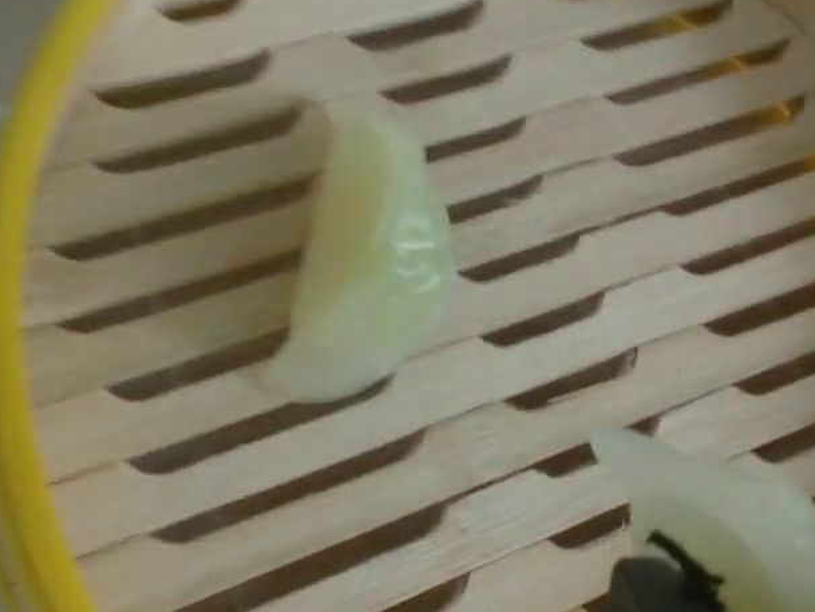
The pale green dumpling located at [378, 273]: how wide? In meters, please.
My estimate is 0.029 meters.
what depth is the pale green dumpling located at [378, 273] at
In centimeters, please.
It's about 21.1 centimeters away.
